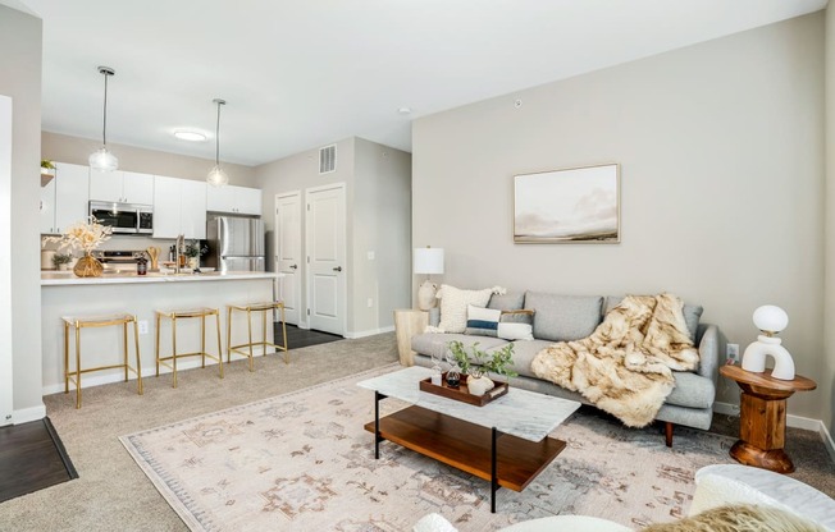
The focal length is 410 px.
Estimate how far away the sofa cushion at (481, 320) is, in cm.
382.2
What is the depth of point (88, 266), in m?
3.877
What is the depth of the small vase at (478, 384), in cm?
219.9
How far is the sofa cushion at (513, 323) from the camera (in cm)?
365.2
